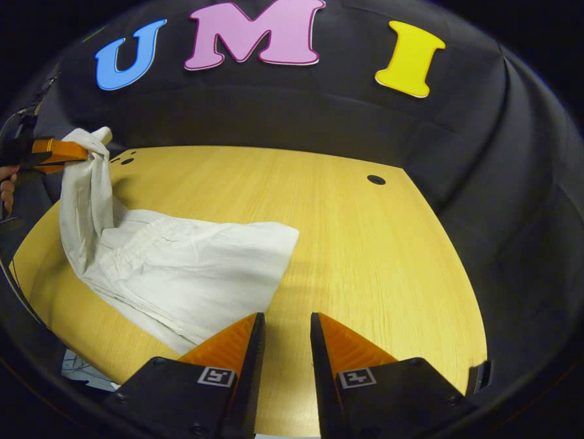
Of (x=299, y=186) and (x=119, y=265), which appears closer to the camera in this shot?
(x=119, y=265)

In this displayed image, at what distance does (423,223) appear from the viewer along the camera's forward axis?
42.0cm

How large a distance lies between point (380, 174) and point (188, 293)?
1.981 ft

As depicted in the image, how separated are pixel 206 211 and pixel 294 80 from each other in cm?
44.4

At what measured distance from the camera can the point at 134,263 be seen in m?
0.23

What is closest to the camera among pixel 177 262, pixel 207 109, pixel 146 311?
pixel 146 311

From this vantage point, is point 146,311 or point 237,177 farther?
point 237,177

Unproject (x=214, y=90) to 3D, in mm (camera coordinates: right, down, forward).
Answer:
(-216, -417, 461)

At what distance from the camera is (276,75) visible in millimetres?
430

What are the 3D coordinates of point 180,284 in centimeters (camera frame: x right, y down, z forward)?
(-14.2, 9.2, 22.8)

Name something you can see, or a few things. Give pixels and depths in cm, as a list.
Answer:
- yellow wooden table (366, 260): 32.2 cm

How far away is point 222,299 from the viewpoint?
0.724 feet

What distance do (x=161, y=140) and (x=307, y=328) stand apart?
2.589 ft

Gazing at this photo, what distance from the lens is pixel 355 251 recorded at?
33.5cm

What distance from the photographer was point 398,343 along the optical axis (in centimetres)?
20.3

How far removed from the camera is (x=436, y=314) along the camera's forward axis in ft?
0.77

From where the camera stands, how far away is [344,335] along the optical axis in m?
0.11

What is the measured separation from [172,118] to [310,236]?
61.6 cm
